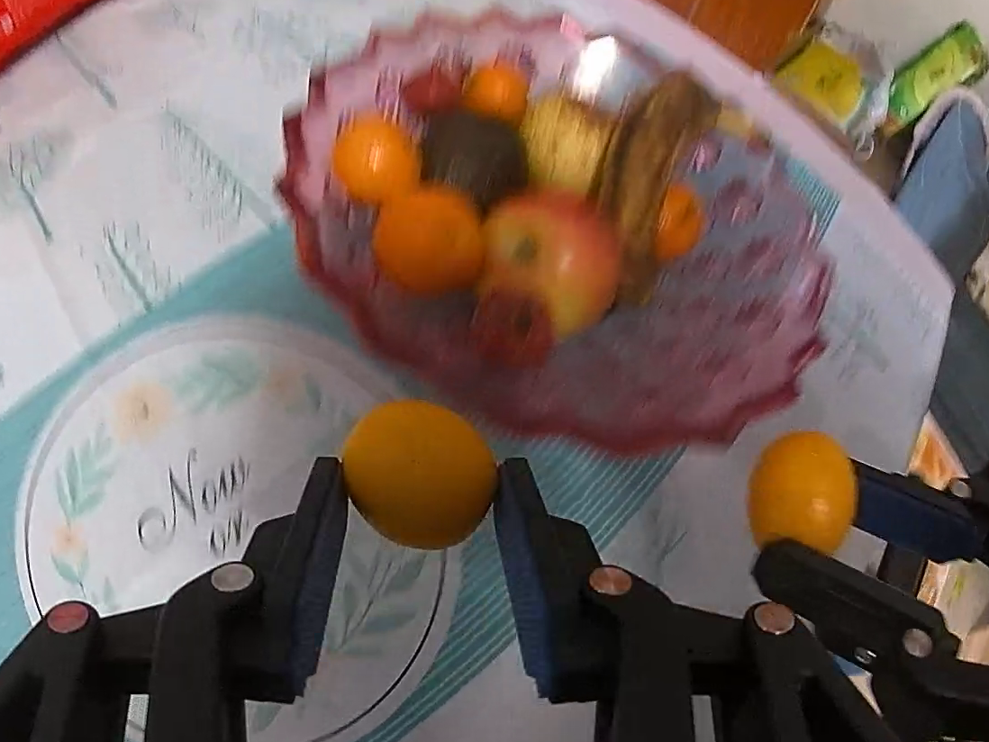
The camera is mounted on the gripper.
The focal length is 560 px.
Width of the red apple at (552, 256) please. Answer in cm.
Probably around 5.8 centimeters.

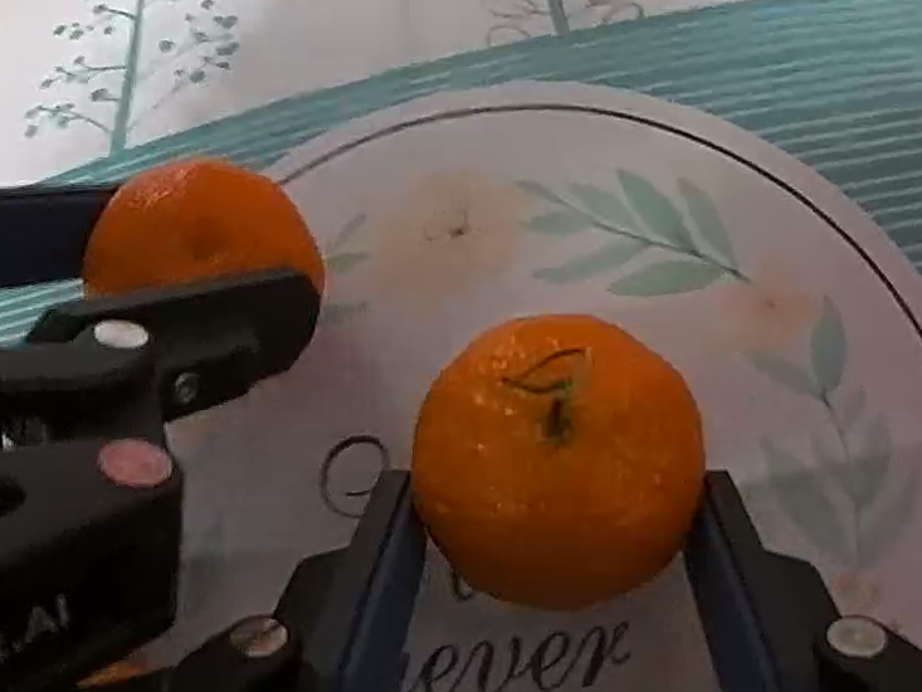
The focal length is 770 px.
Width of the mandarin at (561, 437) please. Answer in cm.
Probably around 4.0 centimeters.

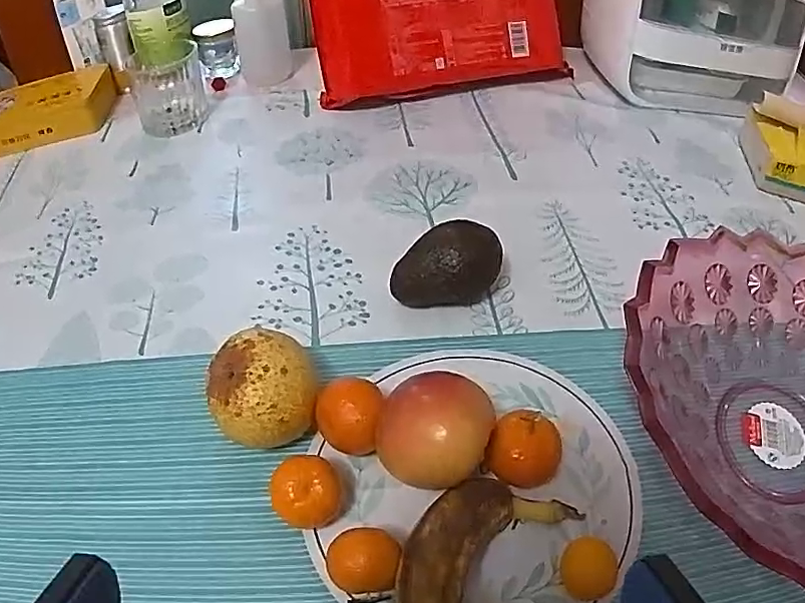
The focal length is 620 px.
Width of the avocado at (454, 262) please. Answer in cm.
Probably around 7.5 centimeters.

